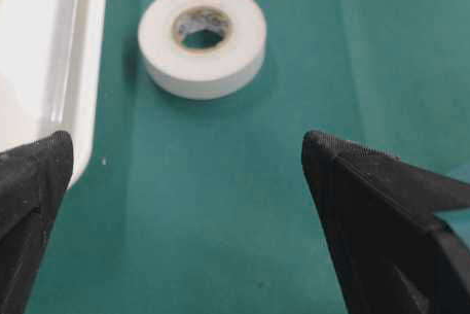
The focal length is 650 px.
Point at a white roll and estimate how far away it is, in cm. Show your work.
Pixel: (213, 72)
Edges: (139, 41), (264, 41)
Span in the image = 264 - 139 = 125 px
Real span: about 7.4 cm
Depth = focal length * real span / span in the image = 650 * 7.4 / 125 = 38.5 cm
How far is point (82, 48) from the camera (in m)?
0.362
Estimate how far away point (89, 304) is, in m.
0.322
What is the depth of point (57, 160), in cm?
15.2
